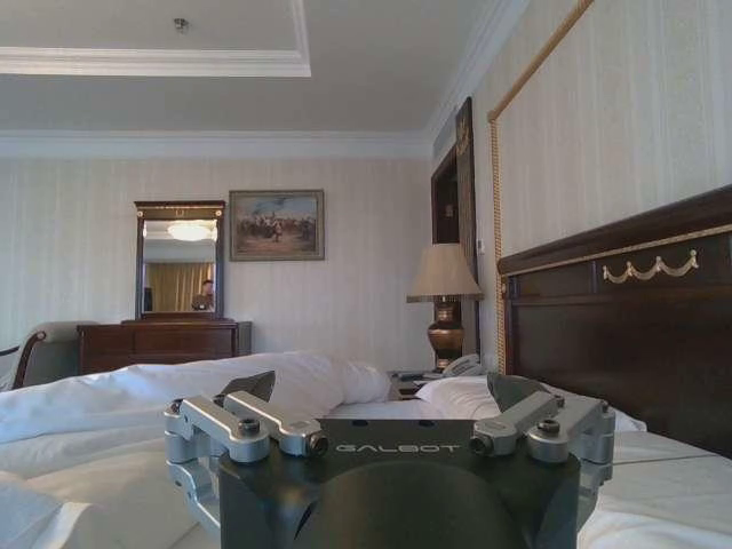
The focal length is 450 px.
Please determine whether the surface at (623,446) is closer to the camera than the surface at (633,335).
yep
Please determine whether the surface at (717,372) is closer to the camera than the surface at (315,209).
yep
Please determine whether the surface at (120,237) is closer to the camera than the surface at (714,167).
nope
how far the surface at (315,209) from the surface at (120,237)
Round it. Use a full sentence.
A string stretched from the surface at (315,209) to the surface at (120,237) would measure 155 centimeters.
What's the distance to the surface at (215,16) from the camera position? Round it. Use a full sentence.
The depth of the surface at (215,16) is 237 centimeters.
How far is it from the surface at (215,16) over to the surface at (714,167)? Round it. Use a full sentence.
Going straight from the surface at (215,16) to the surface at (714,167) covers 239 centimeters.
